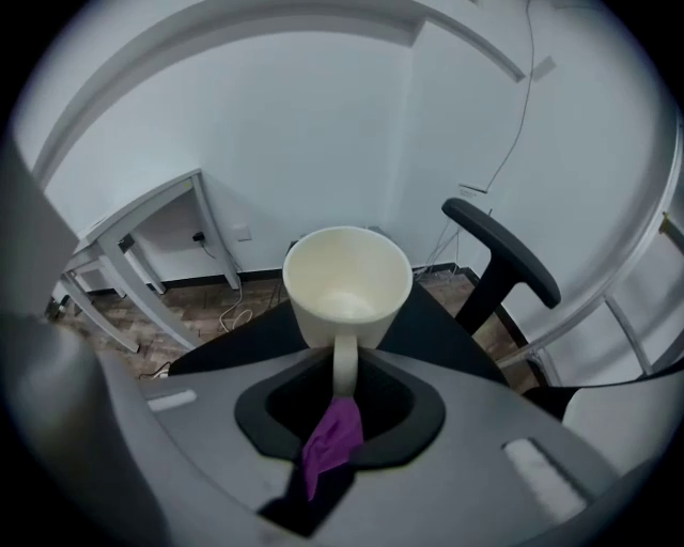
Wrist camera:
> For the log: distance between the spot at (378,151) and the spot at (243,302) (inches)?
Approx. 43.2 in
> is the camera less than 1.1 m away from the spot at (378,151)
Yep
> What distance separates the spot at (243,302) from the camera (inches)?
Approx. 34.1 in
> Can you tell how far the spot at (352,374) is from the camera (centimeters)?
Approx. 8.8 cm
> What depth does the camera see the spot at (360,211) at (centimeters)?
Approx. 81.8 cm
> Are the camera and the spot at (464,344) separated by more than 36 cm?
Nope
